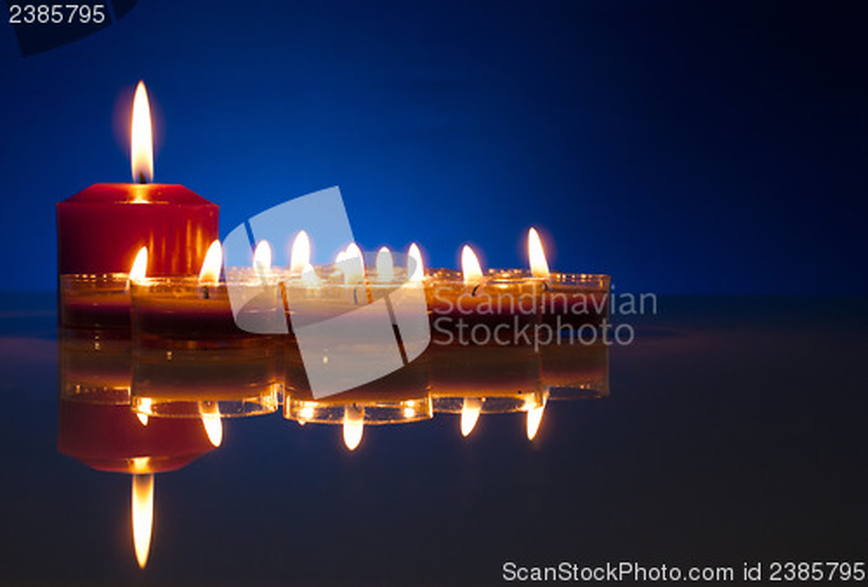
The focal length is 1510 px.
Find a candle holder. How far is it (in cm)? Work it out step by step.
Location: (202, 313)
Edges: (132, 313), (282, 313)
Size in pixels = 282 - 132 = 150 px
Real size: about 3.9 cm
Depth = focal length * real size / size in pixels = 1510 * 3.9 / 150 = 39.3 cm
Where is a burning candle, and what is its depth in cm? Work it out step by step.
Location: (134, 217)
Edges: (58, 254), (191, 191)
Size in pixels = sqrt((191 - 58)^2 + (254 - 191)^2) = 147 px
Real size: about 4.6 cm
Depth = focal length * real size / size in pixels = 1510 * 4.6 / 147 = 47.3 cm
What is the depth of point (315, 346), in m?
0.36
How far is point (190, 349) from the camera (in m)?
0.40
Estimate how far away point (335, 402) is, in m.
0.34
